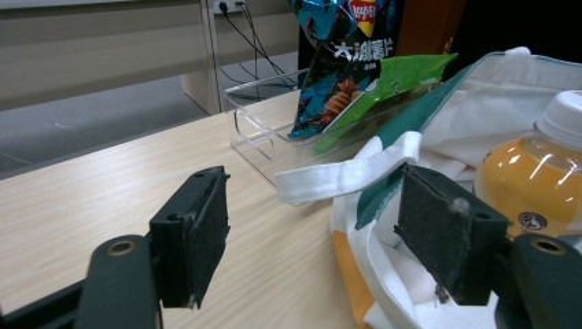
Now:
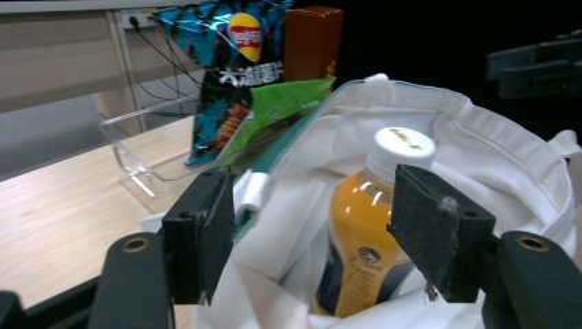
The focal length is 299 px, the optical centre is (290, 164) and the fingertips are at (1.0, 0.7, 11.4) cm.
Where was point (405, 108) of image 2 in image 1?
[538, 88]
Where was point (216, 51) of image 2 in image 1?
[334, 25]
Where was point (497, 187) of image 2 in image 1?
out of view
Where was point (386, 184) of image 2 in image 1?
[566, 146]
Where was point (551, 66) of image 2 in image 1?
out of view
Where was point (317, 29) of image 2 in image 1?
[443, 2]
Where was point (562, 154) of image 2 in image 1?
out of view
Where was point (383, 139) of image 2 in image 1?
[567, 101]
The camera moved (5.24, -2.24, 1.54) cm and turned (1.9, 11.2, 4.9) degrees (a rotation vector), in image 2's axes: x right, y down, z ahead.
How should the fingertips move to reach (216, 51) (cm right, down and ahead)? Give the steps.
Match in image 1: (334, 25)
Lens distortion: small
Without the rotation = (334, 25) rotated by (-1.9, -11.2, -4.9) degrees = (264, 37)
Shift in x = 264 - 216 = 48 px
Pixels from centre = 264 - 290 = -26 px
Depth = (focal length * move right - pixels from centre * move ahead) / shift = (299 * 5.24 - (-26) * 1.54) / 48 = (1566.76 - (-40.04)) / 48 = 1606.8 / 48 = 33.5 cm
Right of the camera: about -8.4 cm
Down from the camera: about -12.8 cm
Offset = (right, down, depth) - fingertips = (-8.4, -12.8, 33.5) - (1.0, 0.7, 11.4) = (-9.4, -13.5, 22.1) cm
If I closed now, would that point be between the fingertips? no
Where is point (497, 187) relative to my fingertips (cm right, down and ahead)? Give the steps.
Match in image 1: out of view, so can't triangulate
Depth by eye: about 28.1 cm
Right of the camera: about 19.6 cm
Down from the camera: about 2.1 cm
Offset = (right, down, depth) - fingertips = (19.6, 2.1, 28.1) - (1.0, 0.7, 11.4) = (18.6, 1.4, 16.7) cm
If I closed now, would that point be between the fingertips? no
